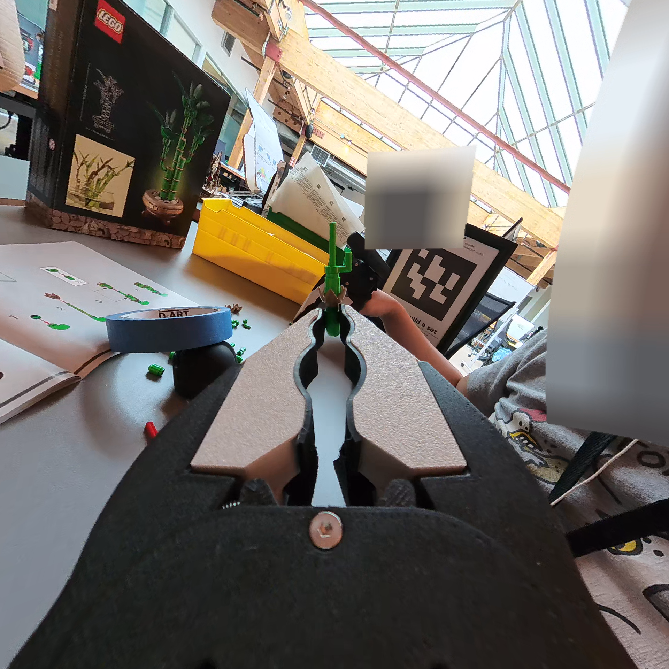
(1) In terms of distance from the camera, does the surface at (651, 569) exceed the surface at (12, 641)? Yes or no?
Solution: yes
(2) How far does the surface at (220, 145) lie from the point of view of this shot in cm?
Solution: 494
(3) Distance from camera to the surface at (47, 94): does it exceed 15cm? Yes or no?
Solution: yes
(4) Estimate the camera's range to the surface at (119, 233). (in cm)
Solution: 42
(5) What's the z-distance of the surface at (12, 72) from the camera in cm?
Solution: 30
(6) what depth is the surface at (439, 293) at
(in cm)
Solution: 68
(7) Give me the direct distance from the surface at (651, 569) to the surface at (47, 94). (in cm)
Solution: 70
